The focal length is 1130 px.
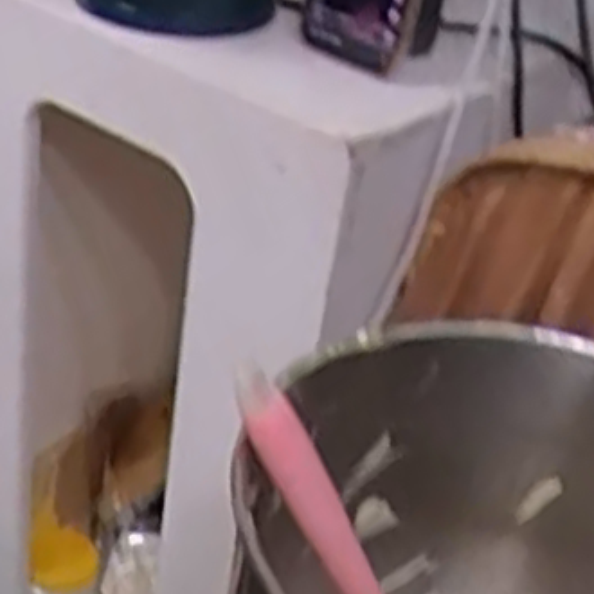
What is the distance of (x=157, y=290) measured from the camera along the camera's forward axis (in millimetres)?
1076

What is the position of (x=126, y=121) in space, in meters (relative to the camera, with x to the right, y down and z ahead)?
(-0.112, -0.116, 0.742)

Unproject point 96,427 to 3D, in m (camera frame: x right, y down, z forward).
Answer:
(-0.197, 0.129, 1.107)

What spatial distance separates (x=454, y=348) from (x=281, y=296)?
8.34 inches

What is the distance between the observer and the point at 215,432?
2.516 feet

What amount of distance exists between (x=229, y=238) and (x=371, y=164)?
111mm

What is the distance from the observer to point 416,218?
0.718m

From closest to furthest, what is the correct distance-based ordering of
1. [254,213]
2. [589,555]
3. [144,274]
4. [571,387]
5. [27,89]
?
[571,387], [589,555], [254,213], [27,89], [144,274]

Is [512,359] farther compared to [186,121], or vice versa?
[186,121]

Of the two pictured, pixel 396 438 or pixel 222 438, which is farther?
pixel 222 438

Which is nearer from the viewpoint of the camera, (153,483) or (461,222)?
(461,222)

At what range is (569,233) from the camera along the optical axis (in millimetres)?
664

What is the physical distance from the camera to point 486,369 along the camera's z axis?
0.501 metres

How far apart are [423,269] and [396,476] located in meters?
0.227

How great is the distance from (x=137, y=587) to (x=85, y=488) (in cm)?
10.9

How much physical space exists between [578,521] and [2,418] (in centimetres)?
57.9

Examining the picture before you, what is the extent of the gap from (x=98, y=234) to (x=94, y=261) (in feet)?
0.101

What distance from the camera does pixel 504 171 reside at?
0.695 metres

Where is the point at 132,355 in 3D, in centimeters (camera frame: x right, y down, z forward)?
(-16.0, 5.7, 109.4)

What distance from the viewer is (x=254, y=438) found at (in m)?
0.410

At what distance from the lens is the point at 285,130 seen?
0.668 metres

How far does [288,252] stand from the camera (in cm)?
68.5

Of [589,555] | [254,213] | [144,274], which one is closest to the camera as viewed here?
[589,555]
